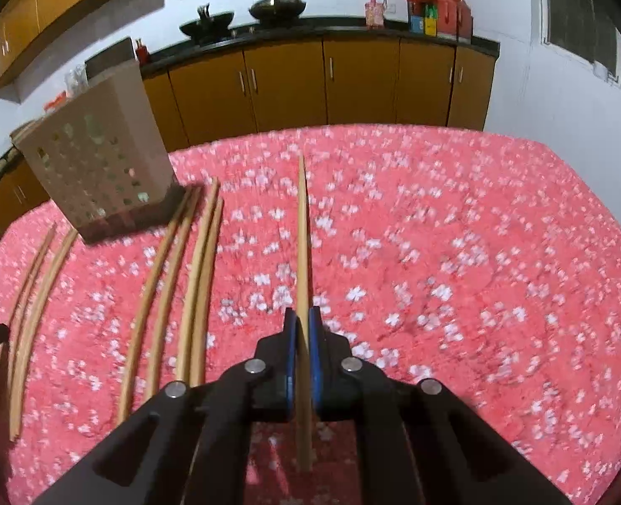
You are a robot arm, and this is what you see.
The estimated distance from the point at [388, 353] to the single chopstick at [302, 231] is 93 millimeters.
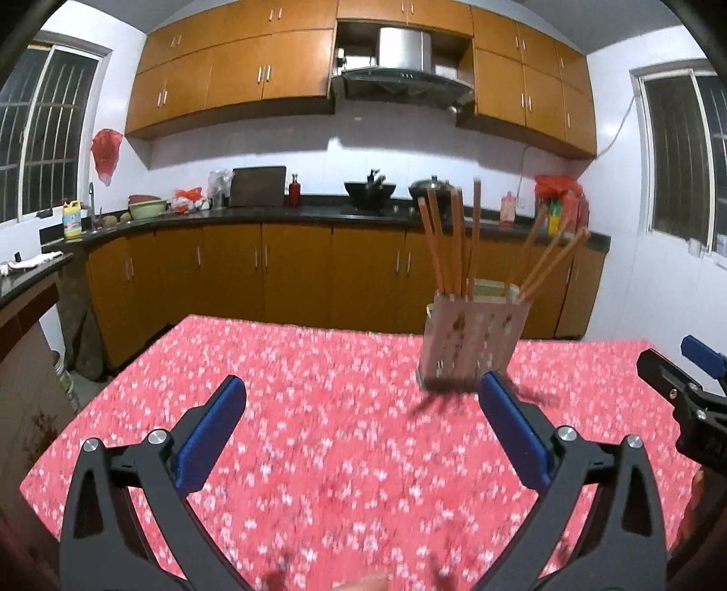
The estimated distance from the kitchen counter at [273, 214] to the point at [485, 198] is 1506 millimeters.
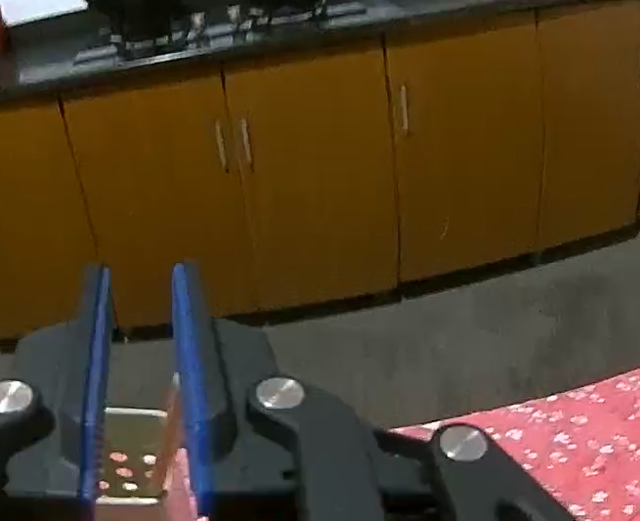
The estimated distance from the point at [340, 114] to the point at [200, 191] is 373 millimeters.
